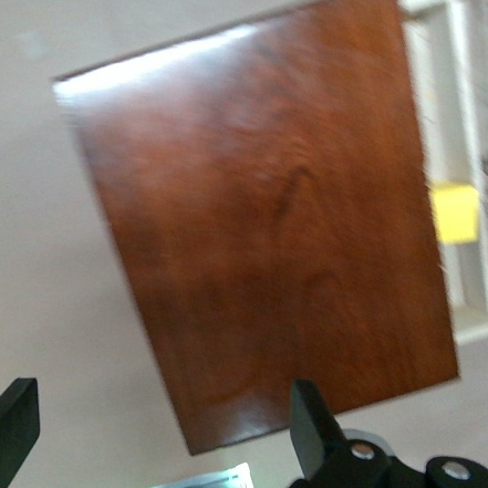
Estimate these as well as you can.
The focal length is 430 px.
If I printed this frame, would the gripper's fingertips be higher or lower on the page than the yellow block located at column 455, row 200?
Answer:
lower
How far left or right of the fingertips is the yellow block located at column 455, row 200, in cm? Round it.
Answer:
27 centimeters right
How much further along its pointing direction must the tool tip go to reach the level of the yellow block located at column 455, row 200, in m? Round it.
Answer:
0.26 meters
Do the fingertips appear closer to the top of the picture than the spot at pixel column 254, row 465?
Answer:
yes
